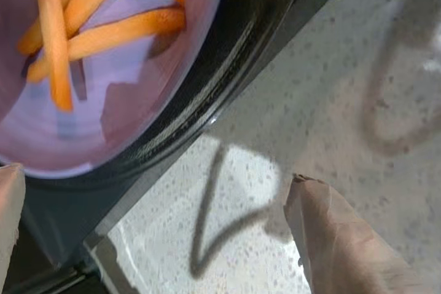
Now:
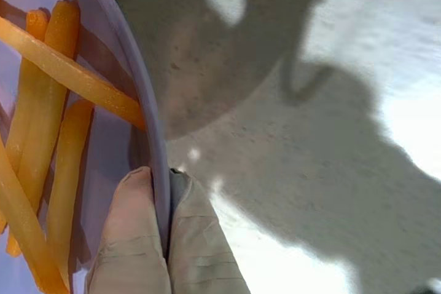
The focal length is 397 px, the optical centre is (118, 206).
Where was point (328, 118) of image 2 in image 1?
out of view
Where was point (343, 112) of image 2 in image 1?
out of view
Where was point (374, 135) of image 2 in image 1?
out of view
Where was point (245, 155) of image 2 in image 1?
out of view
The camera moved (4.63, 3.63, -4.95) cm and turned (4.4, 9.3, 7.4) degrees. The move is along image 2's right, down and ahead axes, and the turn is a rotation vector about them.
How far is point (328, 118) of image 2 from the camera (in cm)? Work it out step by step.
In image 1: out of view, so can't triangulate
Depth by eye ≈ 19.7 cm
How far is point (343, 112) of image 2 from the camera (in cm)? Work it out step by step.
In image 1: out of view, so can't triangulate
Depth by eye ≈ 19.3 cm
